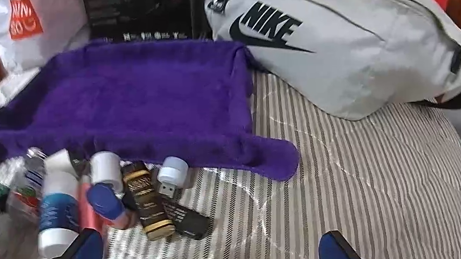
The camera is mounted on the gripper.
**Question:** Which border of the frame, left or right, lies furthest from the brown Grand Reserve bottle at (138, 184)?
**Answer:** right

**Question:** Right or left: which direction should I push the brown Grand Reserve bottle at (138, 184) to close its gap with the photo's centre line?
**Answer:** right

